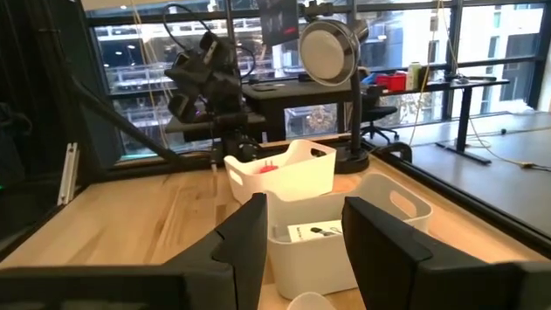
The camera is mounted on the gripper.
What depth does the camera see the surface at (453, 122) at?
358.3 cm
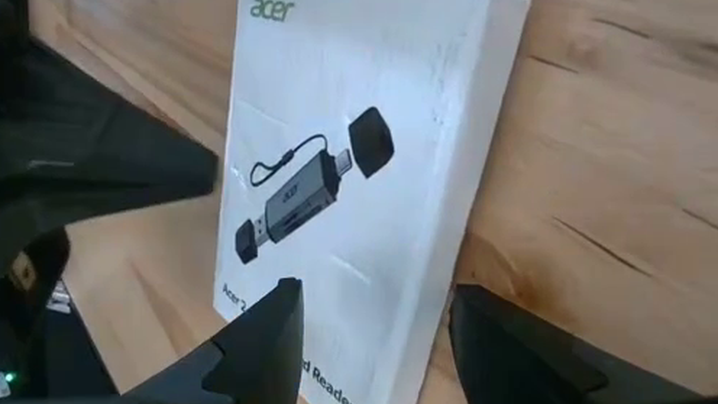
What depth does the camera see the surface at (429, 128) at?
9.3 cm
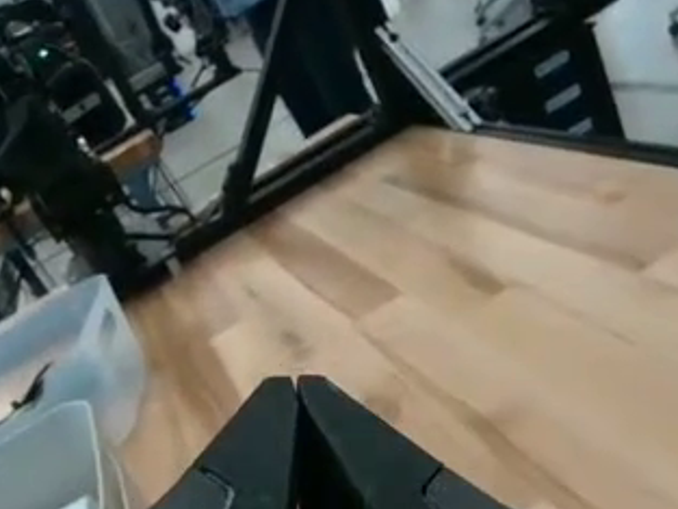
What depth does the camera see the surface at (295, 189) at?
76.9 cm
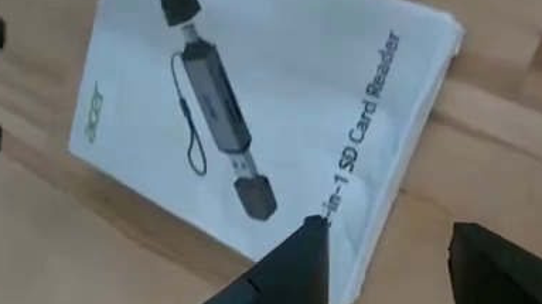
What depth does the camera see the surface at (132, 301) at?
19.2 cm
